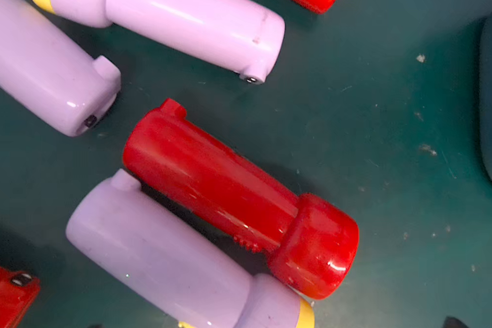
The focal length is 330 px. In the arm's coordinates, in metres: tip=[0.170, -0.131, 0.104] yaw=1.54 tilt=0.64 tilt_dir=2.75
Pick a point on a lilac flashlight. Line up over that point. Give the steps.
Lilac flashlight: at (182, 277)
Going straight down, the gripper lands at: (236, 262)
Gap right in the image ≈ -0.025 m
Gap up in the image ≈ -0.003 m
Image right, in the arm's axes = (cos(yaw), sin(yaw)) = (cos(1.54), sin(1.54)) = (0.031, 1.000)
Image up, in the arm's axes = (-sin(yaw), cos(yaw)) = (-1.000, 0.031)
Move = gap right × image right + gap up × image up = -0.025 × (0.031, 1.000) + (-0.003) × (-1.000, 0.031) = (0.002, -0.025) m
Target = tip + move = (0.170, -0.131) + (0.002, -0.025) = (0.172, -0.156) m
Distance to move = √(0.002² + (-0.025)²) = 0.025 m
Already lined up (within 0.02 m)? 0.025 ≥ 0.02, so no
